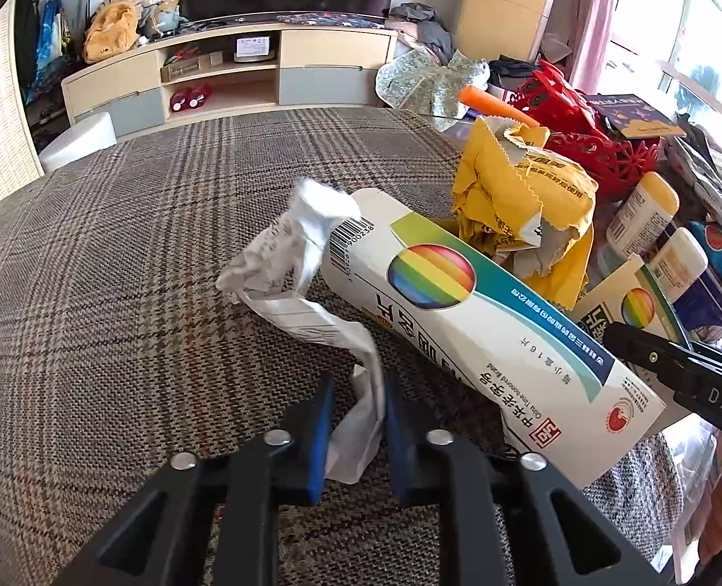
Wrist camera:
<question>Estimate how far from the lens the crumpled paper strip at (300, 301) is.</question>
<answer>About 10.9 centimeters.</answer>
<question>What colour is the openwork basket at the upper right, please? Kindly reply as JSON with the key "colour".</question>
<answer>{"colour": "red"}</answer>
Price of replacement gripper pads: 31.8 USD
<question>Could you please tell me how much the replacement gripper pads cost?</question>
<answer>The replacement gripper pads cost 31.8 USD.</answer>
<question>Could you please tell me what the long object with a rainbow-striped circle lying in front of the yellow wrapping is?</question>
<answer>A medicine box</answer>
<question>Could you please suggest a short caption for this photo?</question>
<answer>Gripper reaching for crumpled paper</answer>
